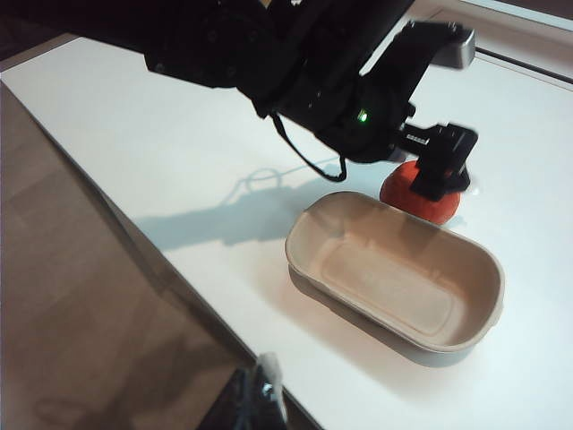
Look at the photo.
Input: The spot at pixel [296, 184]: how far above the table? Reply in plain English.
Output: It's 0.0 cm up.
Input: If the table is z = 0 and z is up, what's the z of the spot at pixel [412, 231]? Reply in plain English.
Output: It's 3.8 cm up.
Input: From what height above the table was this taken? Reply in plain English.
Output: The camera is at 35.8 cm.
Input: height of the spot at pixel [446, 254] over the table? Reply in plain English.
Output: Its height is 2.9 cm.
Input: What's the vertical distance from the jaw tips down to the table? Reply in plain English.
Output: The tips are 26.3 cm up.
